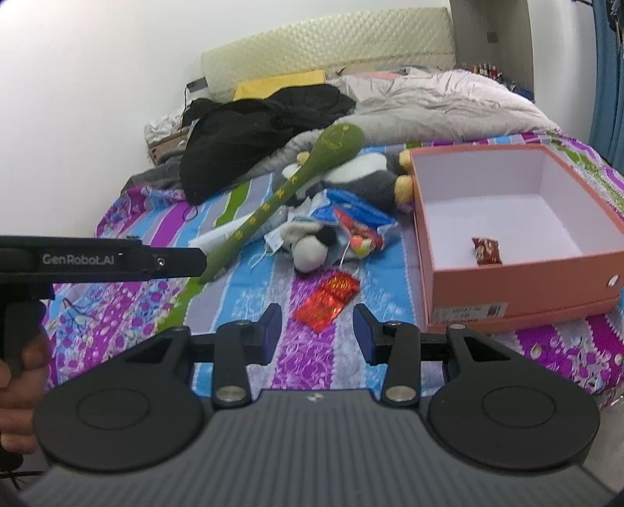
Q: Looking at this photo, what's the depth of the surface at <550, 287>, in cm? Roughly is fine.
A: 25 centimeters
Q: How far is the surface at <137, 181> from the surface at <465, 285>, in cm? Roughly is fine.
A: 118 centimeters
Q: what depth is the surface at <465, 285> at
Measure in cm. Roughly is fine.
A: 27 centimeters
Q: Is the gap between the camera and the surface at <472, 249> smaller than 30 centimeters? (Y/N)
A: N
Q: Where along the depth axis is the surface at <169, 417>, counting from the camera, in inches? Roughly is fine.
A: 2 inches
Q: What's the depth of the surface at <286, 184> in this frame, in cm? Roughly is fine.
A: 55 centimeters
